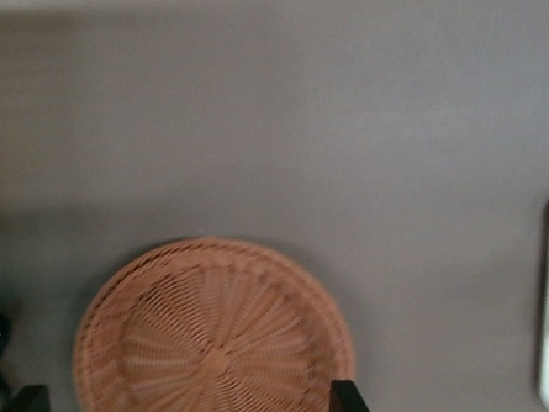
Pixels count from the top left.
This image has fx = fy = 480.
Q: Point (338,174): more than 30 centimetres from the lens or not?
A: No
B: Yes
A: B: Yes
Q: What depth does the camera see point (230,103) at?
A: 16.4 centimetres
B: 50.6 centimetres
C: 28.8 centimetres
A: B: 50.6 centimetres
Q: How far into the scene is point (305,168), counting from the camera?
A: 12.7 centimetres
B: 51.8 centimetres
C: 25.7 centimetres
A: B: 51.8 centimetres
